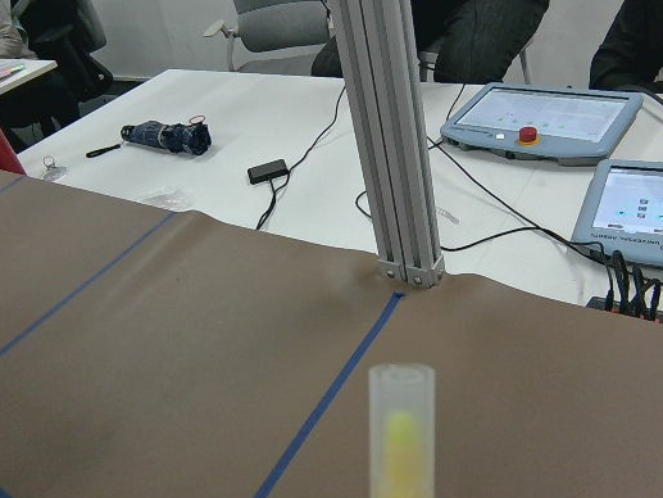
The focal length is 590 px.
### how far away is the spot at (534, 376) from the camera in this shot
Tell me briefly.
It's about 52 centimetres away.

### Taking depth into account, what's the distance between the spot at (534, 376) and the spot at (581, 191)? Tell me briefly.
It's about 46 centimetres.

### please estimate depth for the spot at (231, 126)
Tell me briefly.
The camera is 134 centimetres from the spot at (231, 126).

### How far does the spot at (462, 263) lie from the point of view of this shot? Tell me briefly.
Maybe 82 centimetres.

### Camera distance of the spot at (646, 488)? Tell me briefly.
Close to 43 centimetres.

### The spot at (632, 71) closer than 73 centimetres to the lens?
no

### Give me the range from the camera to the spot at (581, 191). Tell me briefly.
Depth: 88 centimetres.

